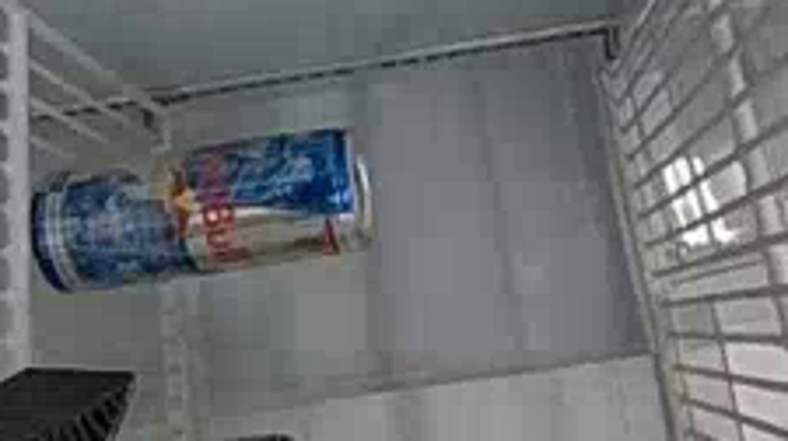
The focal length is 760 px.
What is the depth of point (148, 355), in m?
0.429
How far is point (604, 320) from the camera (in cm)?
44.6
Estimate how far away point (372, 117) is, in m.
0.478
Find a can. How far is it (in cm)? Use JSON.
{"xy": [274, 197], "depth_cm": 29.4}
